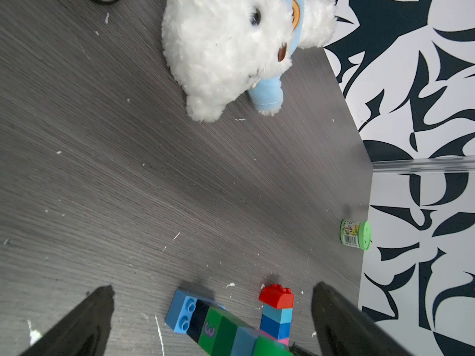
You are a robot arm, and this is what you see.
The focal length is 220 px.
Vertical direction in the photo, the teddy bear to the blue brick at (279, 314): down.
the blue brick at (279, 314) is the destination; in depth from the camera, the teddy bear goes farther
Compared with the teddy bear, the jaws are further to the left in the image.
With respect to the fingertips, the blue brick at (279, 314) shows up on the right side of the frame.
